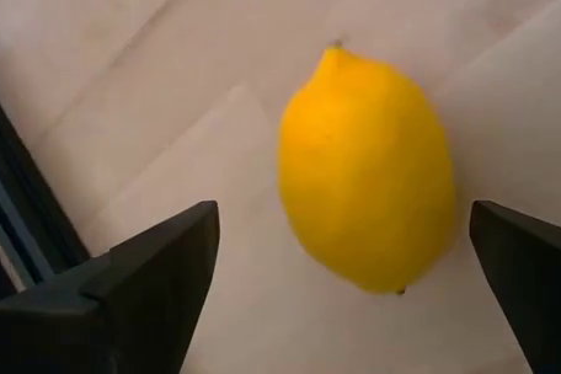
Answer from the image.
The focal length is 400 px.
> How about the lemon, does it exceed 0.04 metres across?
yes
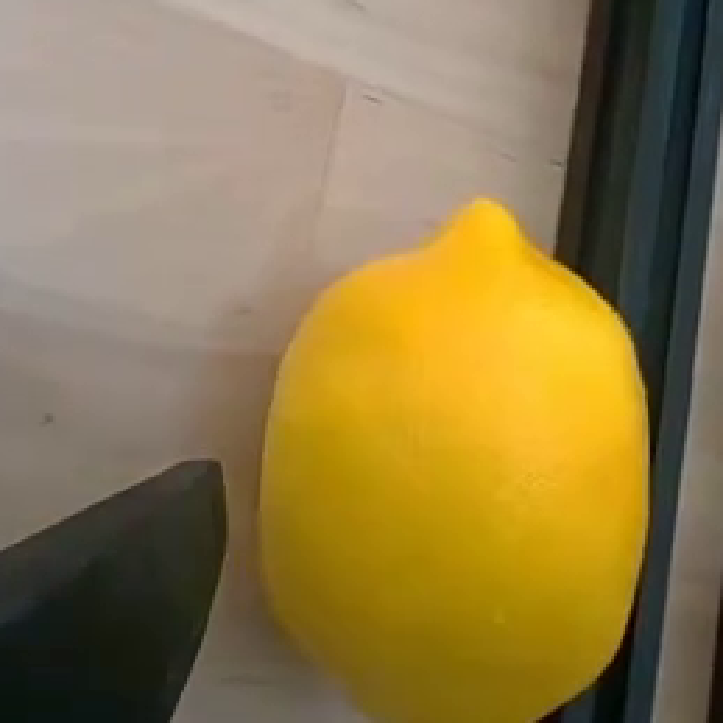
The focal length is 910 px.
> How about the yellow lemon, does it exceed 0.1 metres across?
no
